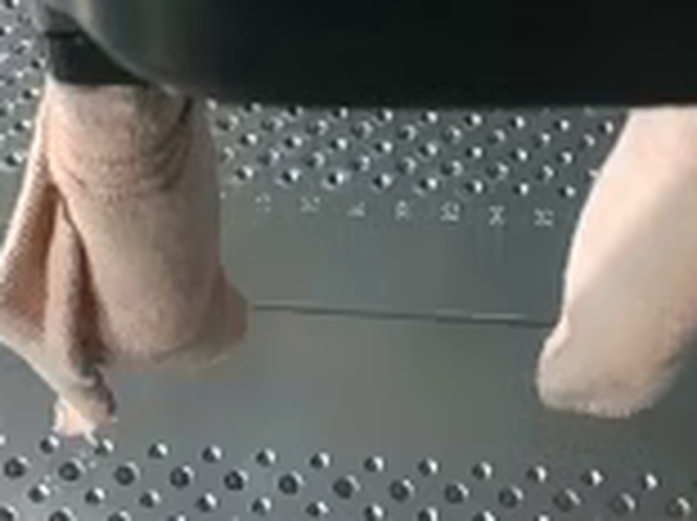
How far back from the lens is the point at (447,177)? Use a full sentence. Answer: The depth of the point at (447,177) is 59.2cm.
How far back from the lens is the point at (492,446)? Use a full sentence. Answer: The depth of the point at (492,446) is 50.9cm.
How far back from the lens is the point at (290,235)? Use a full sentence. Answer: The depth of the point at (290,235) is 56.7cm.
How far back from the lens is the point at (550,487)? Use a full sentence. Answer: The depth of the point at (550,487) is 50.0cm.
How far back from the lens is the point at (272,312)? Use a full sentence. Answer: The depth of the point at (272,312) is 54.2cm.
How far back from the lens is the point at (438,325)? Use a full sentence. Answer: The depth of the point at (438,325) is 54.2cm.
